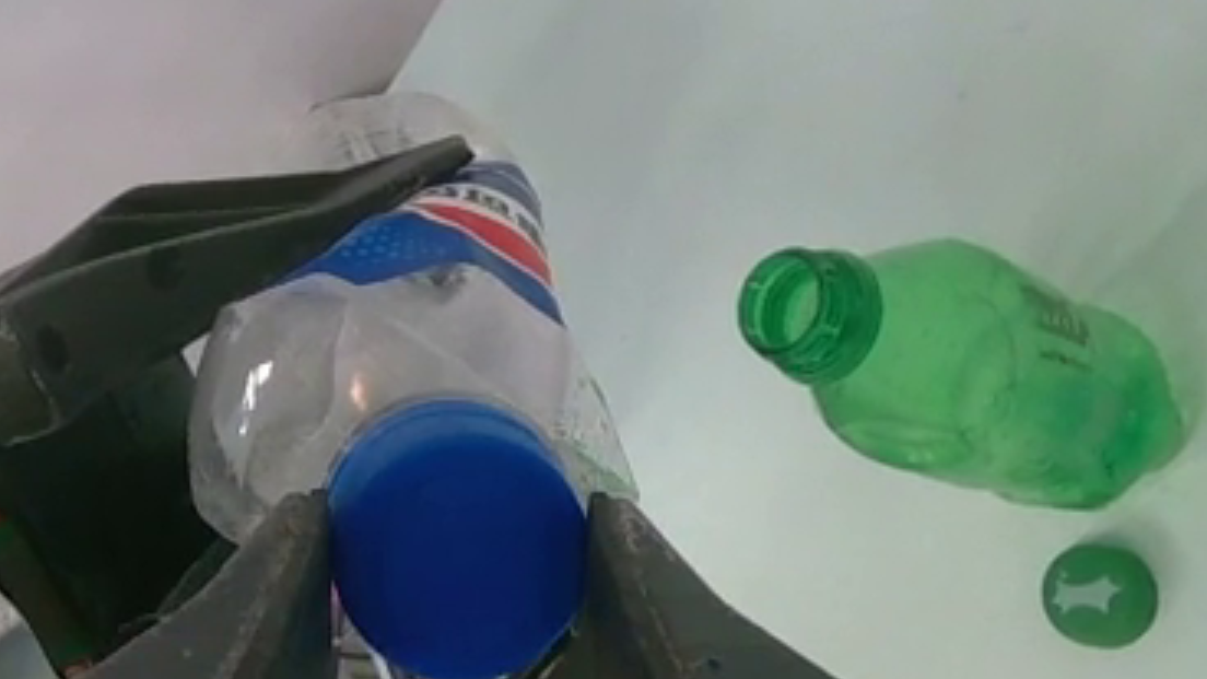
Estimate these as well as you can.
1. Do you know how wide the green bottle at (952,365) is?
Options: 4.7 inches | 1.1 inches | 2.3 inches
2.3 inches
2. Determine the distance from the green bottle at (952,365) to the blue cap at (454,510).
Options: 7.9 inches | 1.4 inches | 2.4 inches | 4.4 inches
7.9 inches
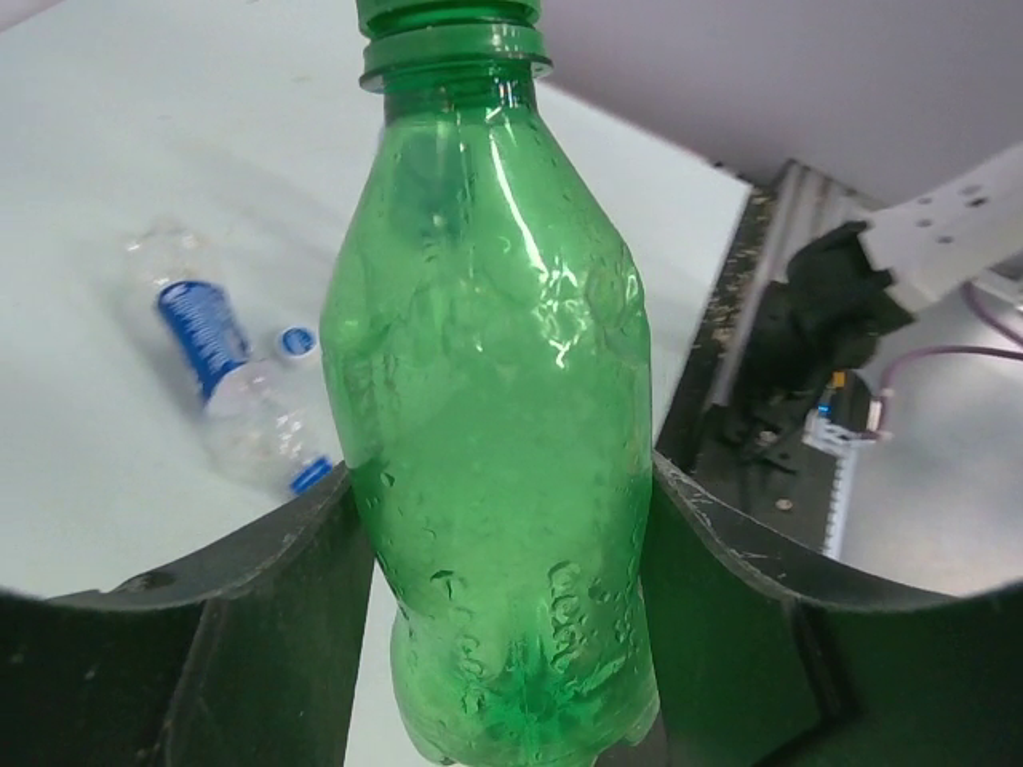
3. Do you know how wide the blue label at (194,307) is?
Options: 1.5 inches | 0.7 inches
1.5 inches
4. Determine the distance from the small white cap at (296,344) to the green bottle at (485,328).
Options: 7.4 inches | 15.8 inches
15.8 inches
